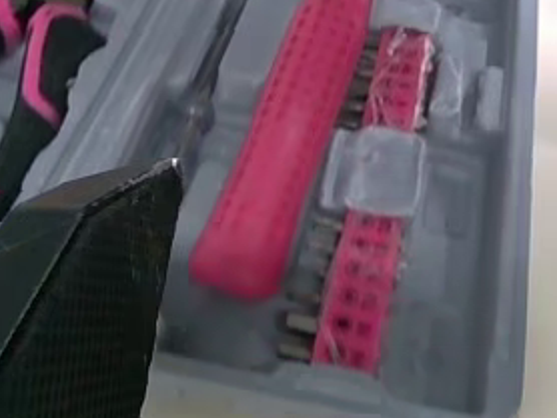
From this vantage point, how far off is pixel (535, 149) in mm?
~247 mm

From this vantage point, how far off is pixel (427, 349) in mm?
~198 mm

From this vantage point, how far off is pixel (165, 187) in mm?
~95 mm

